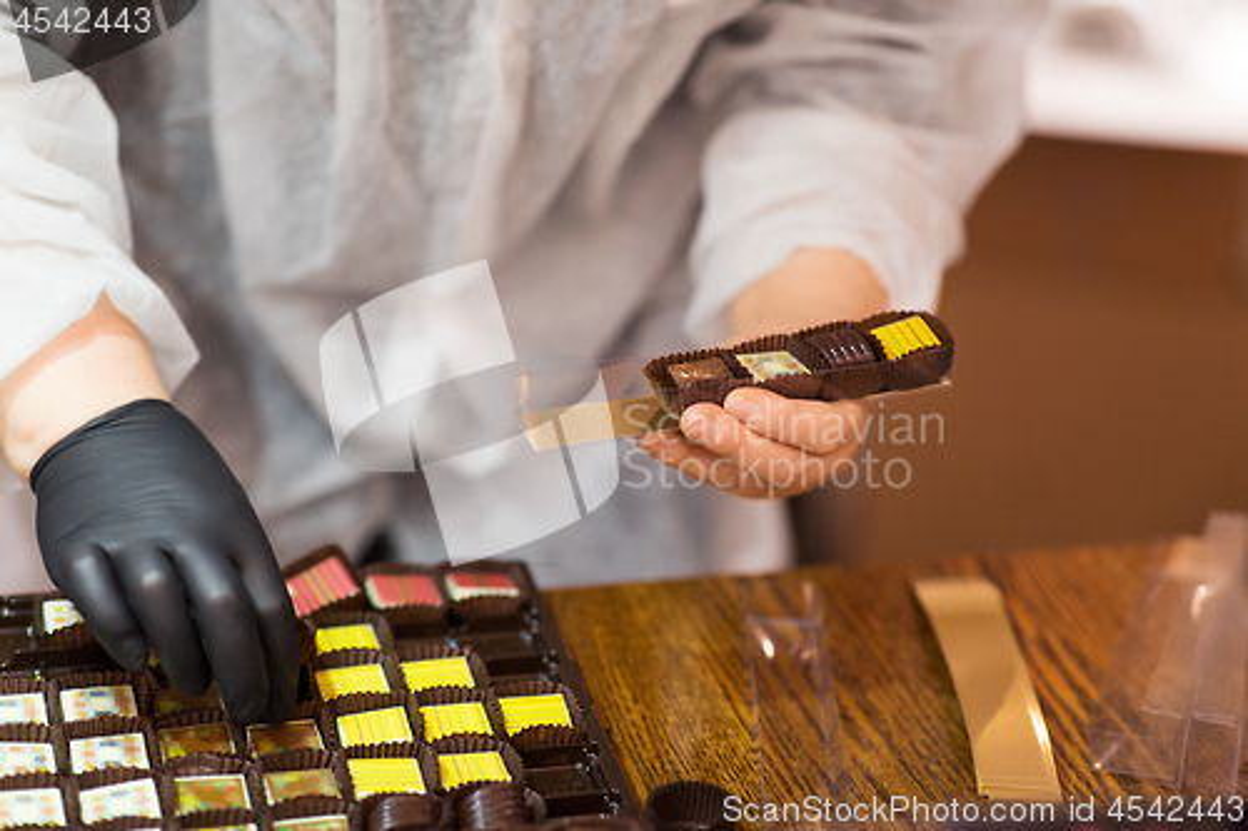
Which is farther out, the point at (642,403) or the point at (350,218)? the point at (350,218)
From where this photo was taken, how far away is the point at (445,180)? about 93.1 centimeters
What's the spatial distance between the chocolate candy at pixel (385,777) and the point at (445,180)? about 34.8 centimeters
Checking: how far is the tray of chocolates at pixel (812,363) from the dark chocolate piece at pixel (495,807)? about 25.1 centimeters
